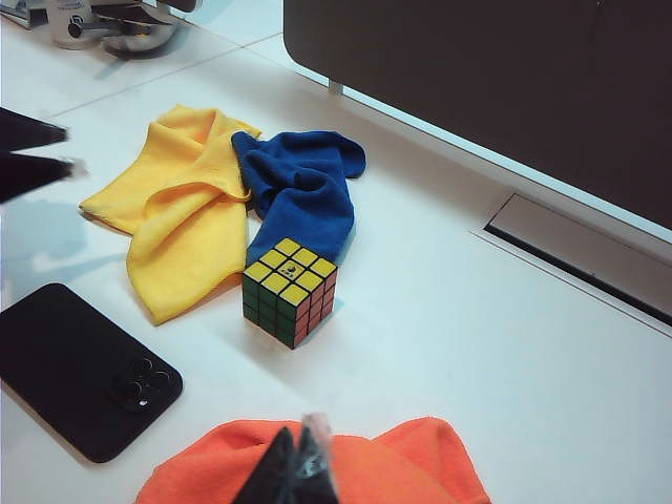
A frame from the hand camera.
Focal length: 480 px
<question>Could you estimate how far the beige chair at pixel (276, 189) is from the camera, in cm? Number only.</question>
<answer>not in the image</answer>
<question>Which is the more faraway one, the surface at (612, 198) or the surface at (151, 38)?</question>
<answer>surface at (151, 38)</answer>
